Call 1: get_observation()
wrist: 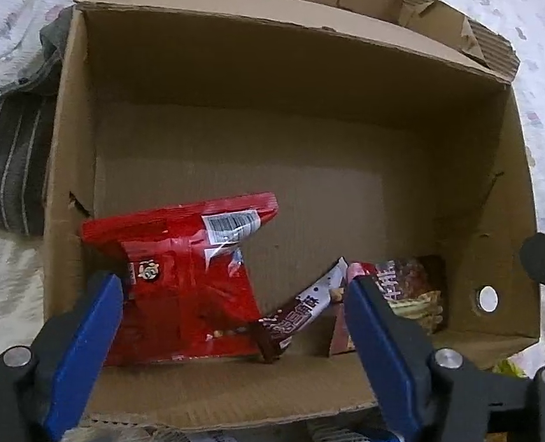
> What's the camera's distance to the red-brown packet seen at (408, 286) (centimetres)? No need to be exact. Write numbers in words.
twenty-nine centimetres
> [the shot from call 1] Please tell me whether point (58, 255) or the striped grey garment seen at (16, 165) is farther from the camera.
the striped grey garment seen at (16, 165)
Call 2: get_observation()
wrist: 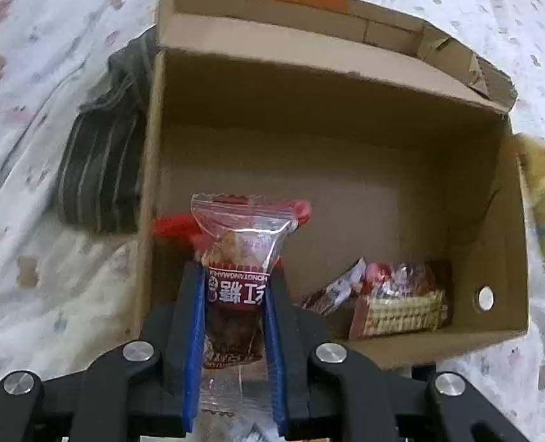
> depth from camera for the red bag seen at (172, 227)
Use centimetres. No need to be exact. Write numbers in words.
twenty-five centimetres
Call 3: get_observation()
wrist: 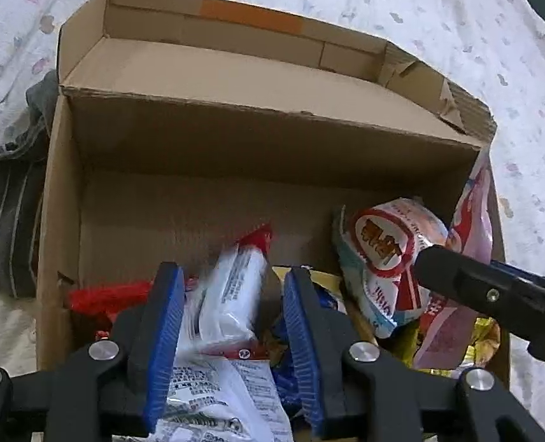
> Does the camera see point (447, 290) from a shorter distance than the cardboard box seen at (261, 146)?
yes
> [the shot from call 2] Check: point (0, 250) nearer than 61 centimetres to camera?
yes
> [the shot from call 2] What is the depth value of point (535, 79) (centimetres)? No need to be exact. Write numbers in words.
fifty-four centimetres
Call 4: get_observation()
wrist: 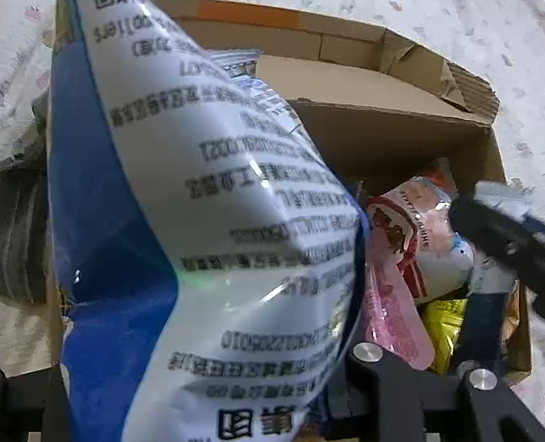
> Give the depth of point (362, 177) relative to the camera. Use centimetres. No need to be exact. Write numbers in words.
thirty-one centimetres
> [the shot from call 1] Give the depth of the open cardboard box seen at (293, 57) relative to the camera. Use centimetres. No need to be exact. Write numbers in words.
twenty centimetres
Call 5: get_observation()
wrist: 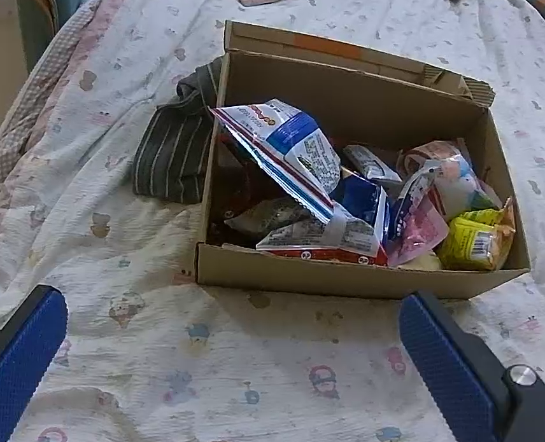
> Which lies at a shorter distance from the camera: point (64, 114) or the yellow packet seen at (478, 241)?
the yellow packet seen at (478, 241)
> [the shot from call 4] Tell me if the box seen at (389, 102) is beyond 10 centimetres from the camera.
yes
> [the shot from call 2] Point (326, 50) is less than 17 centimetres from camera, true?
no
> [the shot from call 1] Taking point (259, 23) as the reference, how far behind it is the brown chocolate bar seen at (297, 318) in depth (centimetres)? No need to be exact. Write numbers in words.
seven centimetres
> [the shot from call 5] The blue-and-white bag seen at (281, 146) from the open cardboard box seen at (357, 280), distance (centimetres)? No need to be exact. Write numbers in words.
eleven centimetres
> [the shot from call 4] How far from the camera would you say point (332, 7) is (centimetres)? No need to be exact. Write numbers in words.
fifty centimetres
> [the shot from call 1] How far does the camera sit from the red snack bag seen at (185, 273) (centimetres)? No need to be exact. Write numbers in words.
nineteen centimetres
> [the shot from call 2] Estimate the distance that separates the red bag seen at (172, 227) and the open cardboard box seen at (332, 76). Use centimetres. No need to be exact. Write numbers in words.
fourteen centimetres
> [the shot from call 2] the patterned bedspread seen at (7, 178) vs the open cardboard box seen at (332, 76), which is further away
the patterned bedspread
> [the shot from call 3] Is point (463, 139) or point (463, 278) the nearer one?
point (463, 278)
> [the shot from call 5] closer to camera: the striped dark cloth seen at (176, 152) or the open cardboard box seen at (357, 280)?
the open cardboard box
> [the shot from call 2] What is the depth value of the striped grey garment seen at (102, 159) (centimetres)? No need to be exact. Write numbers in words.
twenty-eight centimetres
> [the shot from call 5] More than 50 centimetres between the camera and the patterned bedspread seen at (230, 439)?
no
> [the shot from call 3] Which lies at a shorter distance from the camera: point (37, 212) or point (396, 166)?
point (37, 212)
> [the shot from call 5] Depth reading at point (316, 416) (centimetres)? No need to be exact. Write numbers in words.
twenty-six centimetres
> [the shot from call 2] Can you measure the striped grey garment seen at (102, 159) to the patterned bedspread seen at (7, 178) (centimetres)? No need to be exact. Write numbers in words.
ten centimetres
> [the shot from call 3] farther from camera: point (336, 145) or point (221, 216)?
point (221, 216)
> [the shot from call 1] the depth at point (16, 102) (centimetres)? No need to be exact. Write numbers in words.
twenty centimetres
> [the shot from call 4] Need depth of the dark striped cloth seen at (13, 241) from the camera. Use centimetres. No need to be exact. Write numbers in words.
twenty-two centimetres
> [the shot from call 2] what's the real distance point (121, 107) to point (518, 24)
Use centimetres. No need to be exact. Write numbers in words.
seventy-eight centimetres
